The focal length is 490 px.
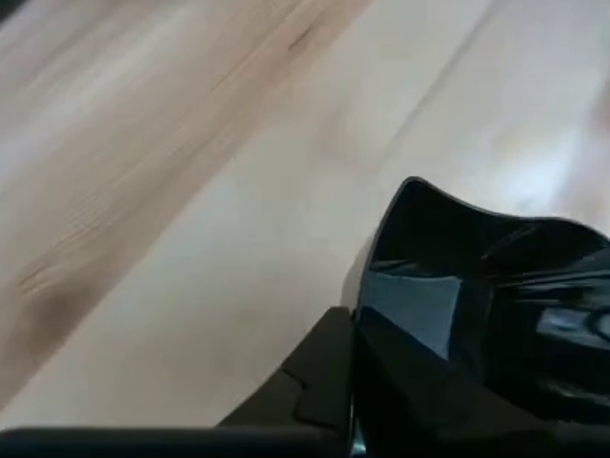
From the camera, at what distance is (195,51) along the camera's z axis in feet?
0.521

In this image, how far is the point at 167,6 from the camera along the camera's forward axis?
0.156 m

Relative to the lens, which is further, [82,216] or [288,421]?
[82,216]

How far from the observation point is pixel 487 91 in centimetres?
23.2

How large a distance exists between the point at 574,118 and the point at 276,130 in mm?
187

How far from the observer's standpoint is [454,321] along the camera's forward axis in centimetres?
13.6

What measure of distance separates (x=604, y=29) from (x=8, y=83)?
319 mm

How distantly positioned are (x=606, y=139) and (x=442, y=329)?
0.714 feet

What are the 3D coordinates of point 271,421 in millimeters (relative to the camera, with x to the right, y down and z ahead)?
(-4, 23, 58)

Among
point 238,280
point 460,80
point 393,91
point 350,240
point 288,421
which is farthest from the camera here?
point 460,80

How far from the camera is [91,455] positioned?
0.035 meters

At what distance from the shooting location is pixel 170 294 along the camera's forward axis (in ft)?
0.475

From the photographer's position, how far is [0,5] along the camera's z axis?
132mm

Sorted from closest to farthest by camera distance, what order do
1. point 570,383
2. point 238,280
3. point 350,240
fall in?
point 570,383, point 238,280, point 350,240

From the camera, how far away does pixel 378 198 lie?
0.623 feet

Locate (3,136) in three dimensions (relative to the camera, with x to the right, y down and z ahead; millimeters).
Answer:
(-79, -24, 128)

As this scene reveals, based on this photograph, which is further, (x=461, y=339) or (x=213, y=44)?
(x=213, y=44)

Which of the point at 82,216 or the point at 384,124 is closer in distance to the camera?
the point at 82,216

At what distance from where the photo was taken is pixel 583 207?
262mm

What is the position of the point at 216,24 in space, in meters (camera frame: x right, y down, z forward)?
(-0.029, -0.067, 0.164)

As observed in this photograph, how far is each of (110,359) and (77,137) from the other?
0.062 metres

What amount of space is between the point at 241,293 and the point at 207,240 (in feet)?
0.066

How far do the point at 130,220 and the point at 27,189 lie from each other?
27 millimetres
